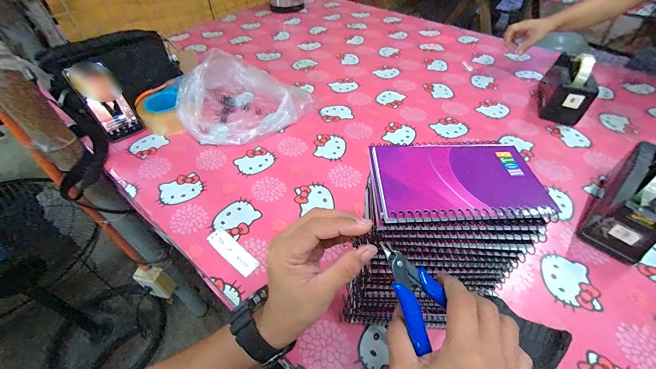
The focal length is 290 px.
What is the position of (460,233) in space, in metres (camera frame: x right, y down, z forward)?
(0.106, 0.039, 0.234)

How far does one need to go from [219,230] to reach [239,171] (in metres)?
0.14

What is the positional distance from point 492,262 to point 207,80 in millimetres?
756

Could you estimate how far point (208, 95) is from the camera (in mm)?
761

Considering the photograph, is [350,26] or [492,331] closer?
[492,331]

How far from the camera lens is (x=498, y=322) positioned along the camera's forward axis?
21.3 centimetres

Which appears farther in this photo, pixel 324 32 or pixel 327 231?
pixel 324 32

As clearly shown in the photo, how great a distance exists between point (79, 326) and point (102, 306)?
8.9cm

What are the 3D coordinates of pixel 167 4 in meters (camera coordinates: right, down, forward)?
(-0.641, -0.717, 1.160)

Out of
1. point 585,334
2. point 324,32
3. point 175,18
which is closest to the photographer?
point 585,334

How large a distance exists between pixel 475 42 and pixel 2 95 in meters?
1.22

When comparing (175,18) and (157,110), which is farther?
(175,18)

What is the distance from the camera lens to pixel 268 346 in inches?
9.69

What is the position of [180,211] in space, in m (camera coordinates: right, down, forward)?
(-0.272, 0.049, 0.536)

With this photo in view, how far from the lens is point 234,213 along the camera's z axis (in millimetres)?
533

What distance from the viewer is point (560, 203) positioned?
54.0cm

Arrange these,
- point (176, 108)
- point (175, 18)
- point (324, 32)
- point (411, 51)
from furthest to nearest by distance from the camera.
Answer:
point (175, 18), point (324, 32), point (411, 51), point (176, 108)

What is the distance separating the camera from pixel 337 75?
2.901 ft

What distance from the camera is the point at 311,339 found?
0.39 meters

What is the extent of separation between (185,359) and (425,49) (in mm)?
1048

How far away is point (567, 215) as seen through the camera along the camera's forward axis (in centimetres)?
51.7

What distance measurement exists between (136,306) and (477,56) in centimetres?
159.7

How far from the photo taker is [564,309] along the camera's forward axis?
16.06 inches
